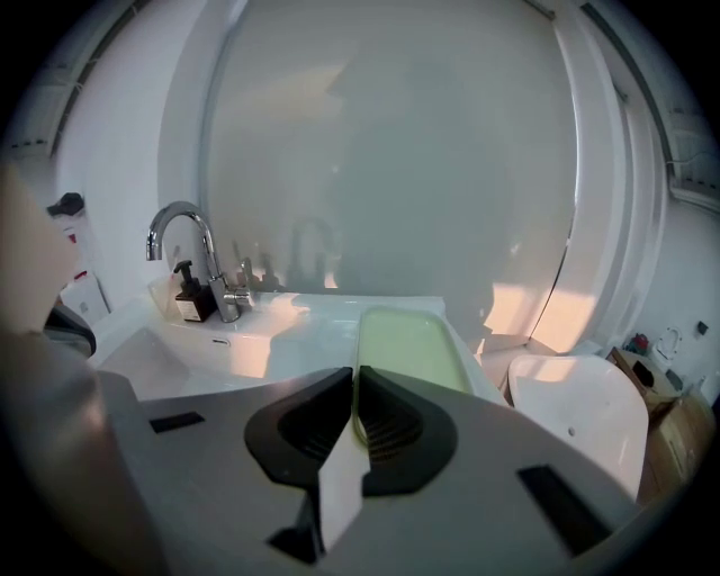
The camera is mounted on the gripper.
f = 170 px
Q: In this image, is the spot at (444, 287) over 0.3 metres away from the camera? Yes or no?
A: Yes.
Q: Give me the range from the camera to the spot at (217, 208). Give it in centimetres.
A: 40.8
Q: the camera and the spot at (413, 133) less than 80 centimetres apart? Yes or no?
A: Yes.
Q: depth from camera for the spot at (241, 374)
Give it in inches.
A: 11.6
